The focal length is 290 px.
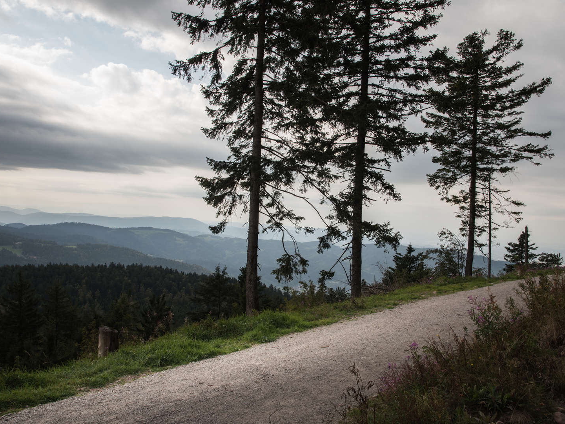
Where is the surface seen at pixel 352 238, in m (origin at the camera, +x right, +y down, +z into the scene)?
(2.71, 1.03, 11.24)

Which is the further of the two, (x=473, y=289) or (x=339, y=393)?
(x=473, y=289)

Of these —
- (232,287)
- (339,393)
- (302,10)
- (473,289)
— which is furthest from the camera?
(232,287)

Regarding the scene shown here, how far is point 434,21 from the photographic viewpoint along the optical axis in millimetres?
10845

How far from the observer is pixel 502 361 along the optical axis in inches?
127

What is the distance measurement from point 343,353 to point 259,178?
650 centimetres

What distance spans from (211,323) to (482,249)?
20.3 m

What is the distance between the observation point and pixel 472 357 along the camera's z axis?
11.1 feet

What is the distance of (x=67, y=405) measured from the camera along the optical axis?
380 cm

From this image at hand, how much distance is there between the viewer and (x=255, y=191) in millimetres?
10351

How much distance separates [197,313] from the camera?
3800cm

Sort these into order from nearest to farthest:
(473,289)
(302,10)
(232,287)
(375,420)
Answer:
(375,420), (302,10), (473,289), (232,287)

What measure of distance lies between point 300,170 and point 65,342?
59.6 m

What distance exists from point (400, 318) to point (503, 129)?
14280 mm

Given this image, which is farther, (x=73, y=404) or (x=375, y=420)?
(x=73, y=404)

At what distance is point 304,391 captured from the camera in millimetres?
3828

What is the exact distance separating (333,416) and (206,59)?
1093cm

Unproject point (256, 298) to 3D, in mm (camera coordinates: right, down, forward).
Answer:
(-950, 3102, 10305)

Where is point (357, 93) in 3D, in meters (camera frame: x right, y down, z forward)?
(2.92, -4.62, 11.31)

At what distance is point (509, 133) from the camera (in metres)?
16.0

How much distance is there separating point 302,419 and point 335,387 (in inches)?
33.6

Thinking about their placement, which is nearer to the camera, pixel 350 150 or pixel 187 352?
pixel 187 352

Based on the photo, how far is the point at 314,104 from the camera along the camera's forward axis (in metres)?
10.4
